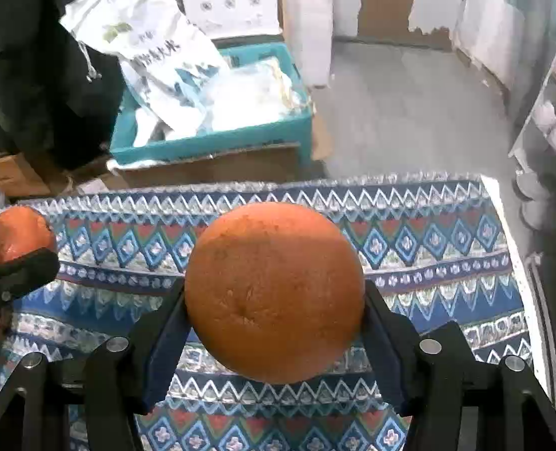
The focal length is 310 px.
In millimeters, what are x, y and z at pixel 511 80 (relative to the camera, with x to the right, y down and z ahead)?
(1137, -679, 1058)

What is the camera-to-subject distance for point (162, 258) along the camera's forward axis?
1.114 ft

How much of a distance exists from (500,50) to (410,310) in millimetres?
1534

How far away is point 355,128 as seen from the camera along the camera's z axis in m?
0.988

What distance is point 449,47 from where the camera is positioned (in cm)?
133.9

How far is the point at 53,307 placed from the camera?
28.6 cm

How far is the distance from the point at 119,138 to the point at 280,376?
1.755 ft

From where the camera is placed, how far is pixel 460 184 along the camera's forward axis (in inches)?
13.25

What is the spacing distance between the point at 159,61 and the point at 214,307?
20.80 inches

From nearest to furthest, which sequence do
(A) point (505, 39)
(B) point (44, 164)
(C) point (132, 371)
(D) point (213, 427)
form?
1. (C) point (132, 371)
2. (D) point (213, 427)
3. (B) point (44, 164)
4. (A) point (505, 39)

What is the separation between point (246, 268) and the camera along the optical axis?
0.086 meters

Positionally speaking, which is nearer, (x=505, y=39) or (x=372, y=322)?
(x=372, y=322)

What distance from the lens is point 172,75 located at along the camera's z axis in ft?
1.545

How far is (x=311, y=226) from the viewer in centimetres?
9.1

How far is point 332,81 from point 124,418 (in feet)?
4.265

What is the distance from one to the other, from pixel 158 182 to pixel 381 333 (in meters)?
0.525

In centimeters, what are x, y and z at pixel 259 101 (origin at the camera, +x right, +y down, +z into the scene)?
(-3.2, -21.4, 50.4)

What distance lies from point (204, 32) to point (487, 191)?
645 millimetres

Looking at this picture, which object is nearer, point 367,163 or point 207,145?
point 207,145

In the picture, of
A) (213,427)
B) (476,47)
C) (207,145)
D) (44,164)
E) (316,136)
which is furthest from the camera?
(476,47)

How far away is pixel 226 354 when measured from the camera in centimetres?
8.8

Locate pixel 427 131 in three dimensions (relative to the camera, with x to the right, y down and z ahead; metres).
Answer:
(0.535, -0.329, 0.978)
